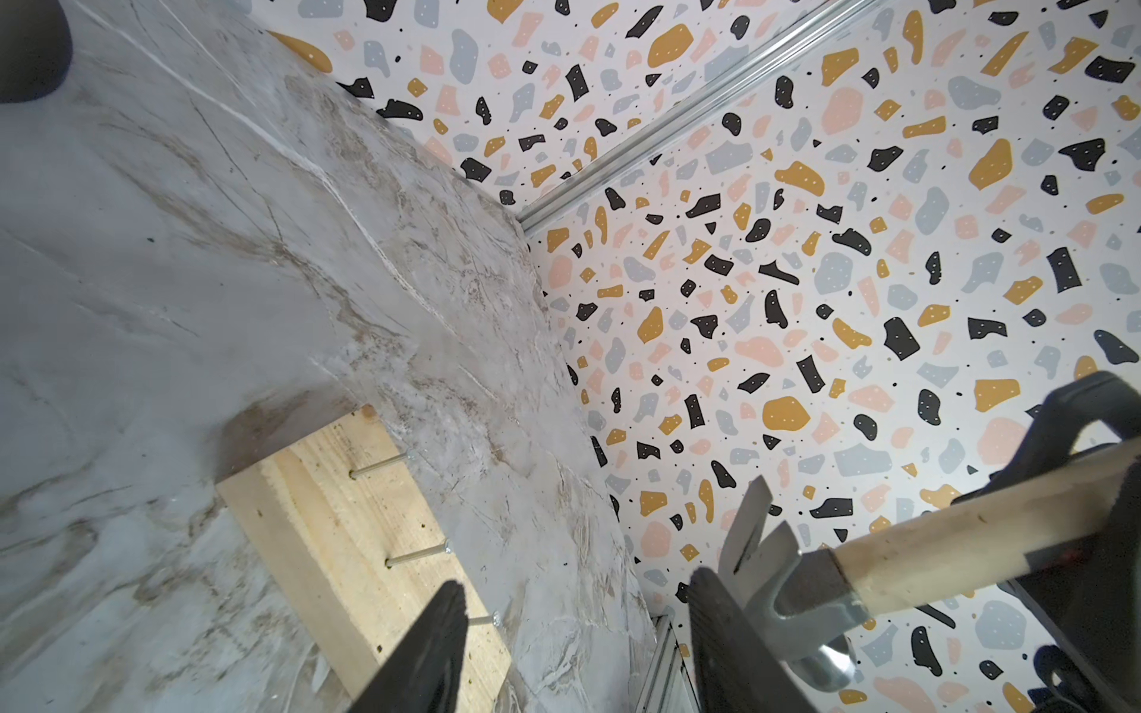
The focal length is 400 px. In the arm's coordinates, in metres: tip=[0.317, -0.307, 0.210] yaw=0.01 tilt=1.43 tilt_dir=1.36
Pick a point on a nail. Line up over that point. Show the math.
Nail: pixel (380, 464)
Where the gripper would land: (168, 704)
Error right in the picture ≈ 0.014 m
Error up in the picture ≈ 0.093 m
Picture right, in the arm's axes = (cos(yaw), sin(yaw)) = (cos(0.01), sin(0.01)) = (1.000, 0.010)
Picture up, in the arm's axes = (-sin(yaw), cos(yaw)) = (-0.010, 1.000)
Move = error right × picture right + error up × picture up = 0.014 × (1.000, 0.010) + 0.093 × (-0.010, 1.000) = (0.013, 0.093) m
Target = tip + move = (0.317, -0.307) + (0.013, 0.093) = (0.330, -0.214) m
Distance to move = √(0.013² + 0.093²) = 0.094 m
Lined up before moving (within 0.02 m)? 0.094 ≥ 0.02, so no
